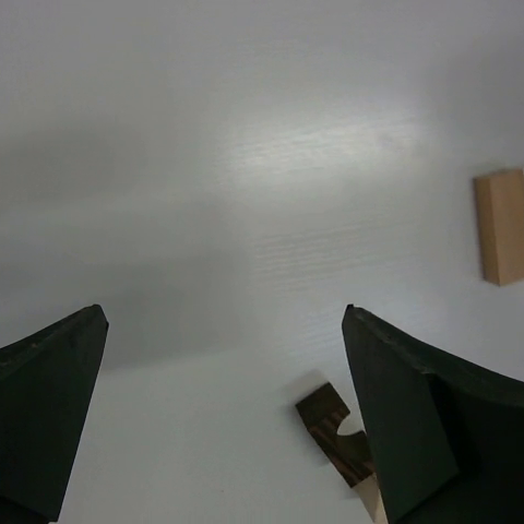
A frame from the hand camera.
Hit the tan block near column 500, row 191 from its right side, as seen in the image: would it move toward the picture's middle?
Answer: Yes.
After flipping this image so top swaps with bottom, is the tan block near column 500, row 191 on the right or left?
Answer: Right.
